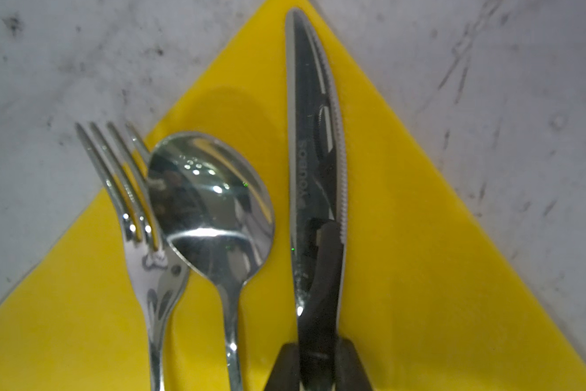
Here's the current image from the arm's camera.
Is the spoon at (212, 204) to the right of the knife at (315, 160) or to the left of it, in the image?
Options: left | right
left
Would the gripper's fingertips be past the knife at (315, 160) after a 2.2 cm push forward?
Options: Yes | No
Yes
